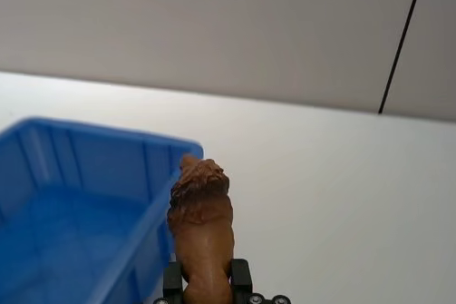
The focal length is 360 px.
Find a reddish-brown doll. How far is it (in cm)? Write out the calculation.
Position in the image: (201, 222)
Edge pixels: (175, 252), (233, 248)
Span in pixels = sqrt((233 - 175)**2 + (252 - 248)**2) = 58 px
True span ~ 2.8 cm
Depth = focal length * true span / span in pixels = 360 * 2.8 / 58 = 17.4 cm
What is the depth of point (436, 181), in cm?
36.4
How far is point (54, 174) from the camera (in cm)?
35.2
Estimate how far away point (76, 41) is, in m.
0.56
